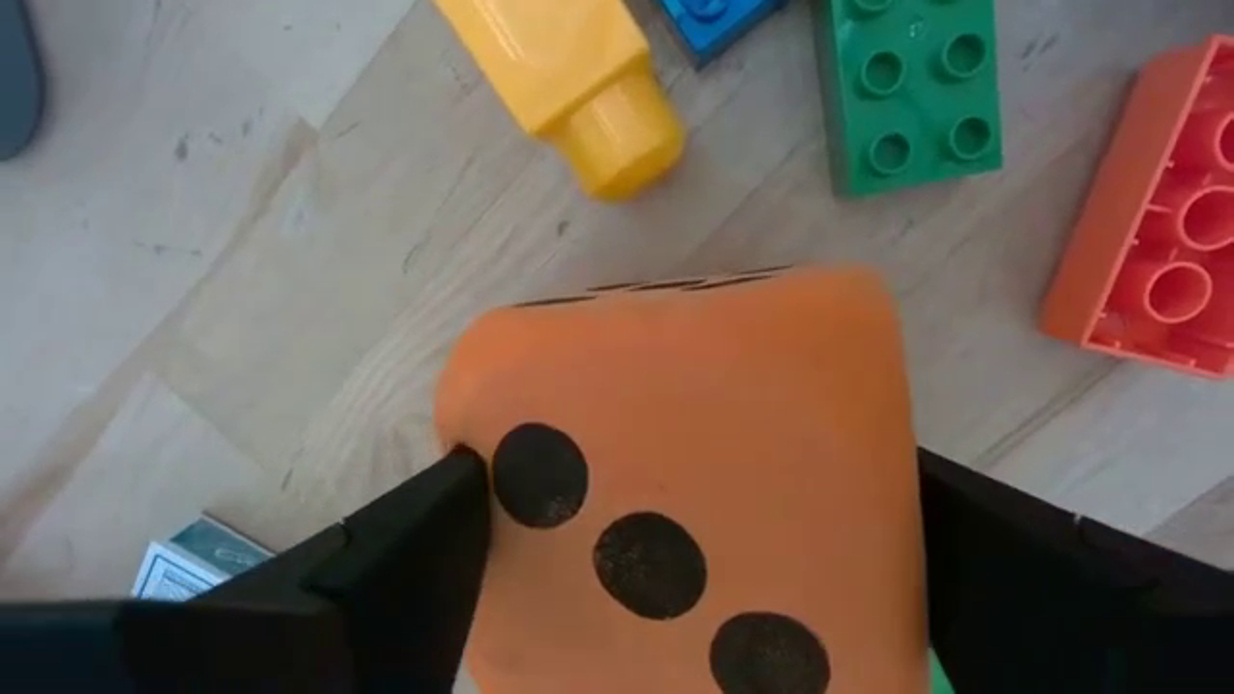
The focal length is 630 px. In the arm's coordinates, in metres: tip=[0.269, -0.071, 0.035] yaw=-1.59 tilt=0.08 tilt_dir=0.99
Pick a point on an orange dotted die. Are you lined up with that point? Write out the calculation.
Orange dotted die: pixel (679, 411)
Going straight down, the gripper lands at: (679, 462)
Error right in the image ≈ -0.001 m
Error up in the image ≈ 0.019 m
Image right, in the arm's axes = (cos(yaw), sin(yaw)) = (cos(-1.59), sin(-1.59)) = (-0.019, -1.000)
Image up, in the arm's axes = (-sin(yaw), cos(yaw)) = (1.000, -0.019)
Move = error right × image right + error up × image up = -0.001 × (-0.019, -1.000) + 0.019 × (1.000, -0.019) = (0.019, 0.001) m
Target = tip + move = (0.269, -0.071) + (0.019, 0.001) = (0.288, -0.070) m
Length of the move = √(0.019² + 0.001²) = 0.019 m
Lined up (within 0.02 m)? 0.019 < 0.02, so yes
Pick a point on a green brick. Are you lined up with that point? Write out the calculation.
Green brick: pixel (907, 49)
Going straight down, the gripper lands at: (679, 462)
Error right in the image ≈ 0.039 m
Error up in the image ≈ 0.070 m
Image right, in the arm's axes = (cos(yaw), sin(yaw)) = (cos(-1.59), sin(-1.59)) = (-0.019, -1.000)
Image up, in the arm's axes = (-sin(yaw), cos(yaw)) = (1.000, -0.019)
Move = error right × image right + error up × image up = 0.039 × (-0.019, -1.000) + 0.070 × (1.000, -0.019) = (0.069, -0.040) m
Target = tip + move = (0.269, -0.071) + (0.069, -0.040) = (0.338, -0.111) m
Length of the move = √(0.069² + (-0.040)²) = 0.080 m
Lined up (within 0.02 m)? 0.080 ≥ 0.02, so no
